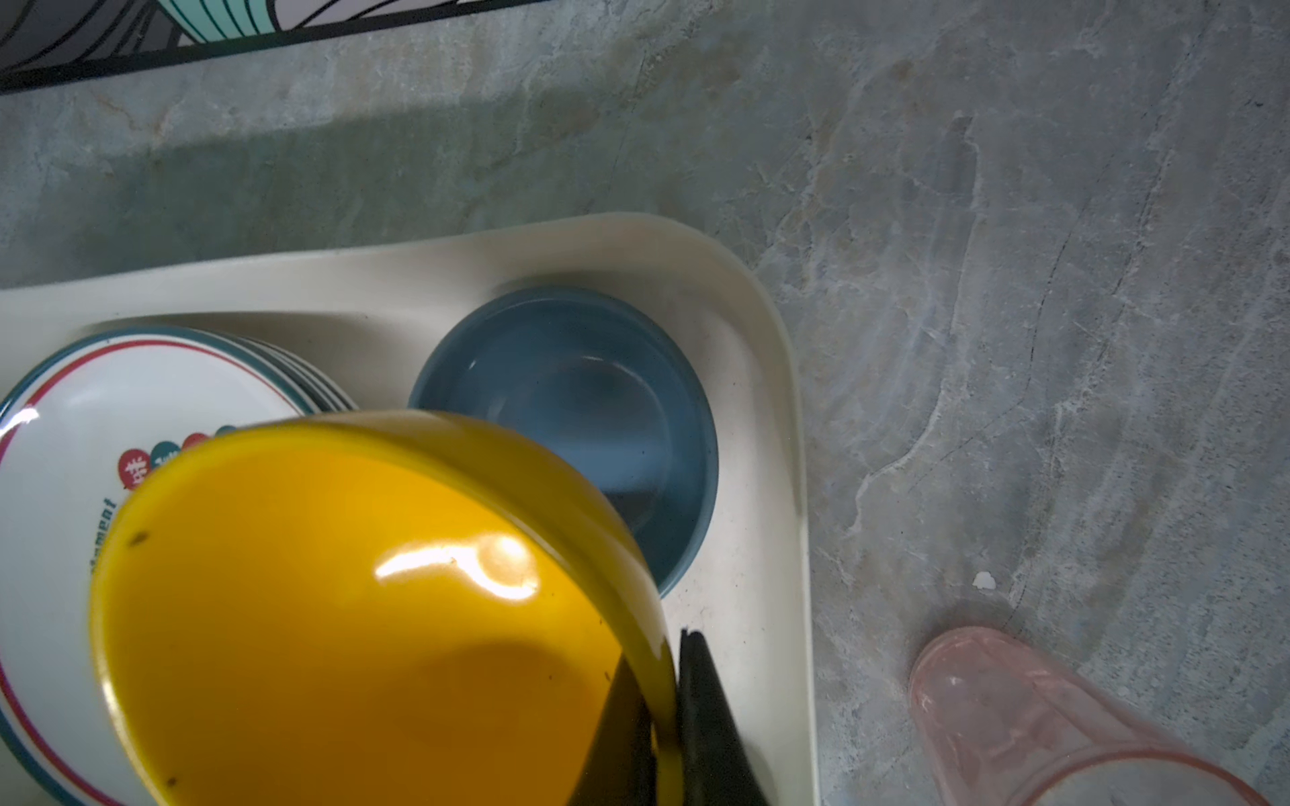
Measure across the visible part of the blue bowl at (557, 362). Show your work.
True size ≈ 10.7 cm
Opposite edges: (467, 316), (714, 500)
Apparent size = √((714 - 467)² + (500 - 316)²) = 308 px
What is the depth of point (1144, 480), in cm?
18.1
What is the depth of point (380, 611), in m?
0.120
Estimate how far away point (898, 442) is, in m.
0.191
